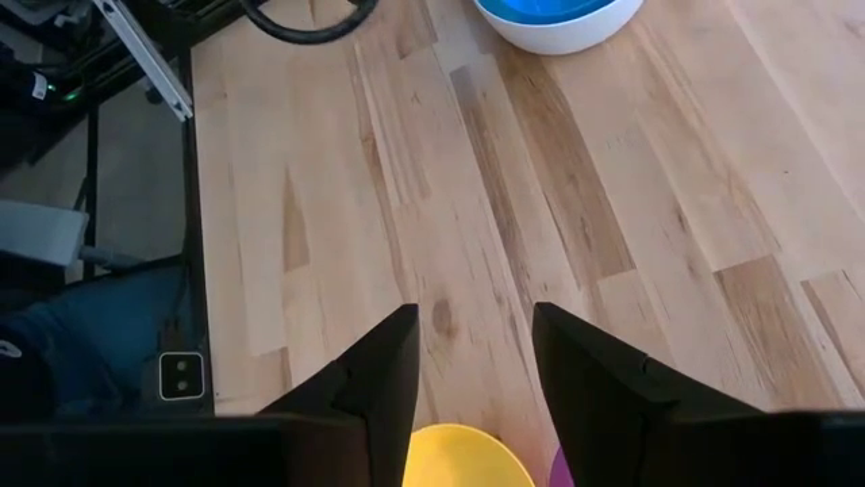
Judging by the wrist camera, the tool tip reaches alignment with the white bowl at <562, 38> by moving up.
For alignment with the white bowl at <562, 38>, the direction of travel is right.
Projected onto the approach axis, the distance from the fingertips to the small round yellow plastic bowl at <457, 457> comes to 15.2 cm.
Getting the TCP in line with the small round yellow plastic bowl at <457, 457> takes 0.0 cm left and 20.5 cm down.
Ignoring sideways offset, the white bowl at <562, 38> is ahead of the fingertips along the tool axis by 28.3 cm.
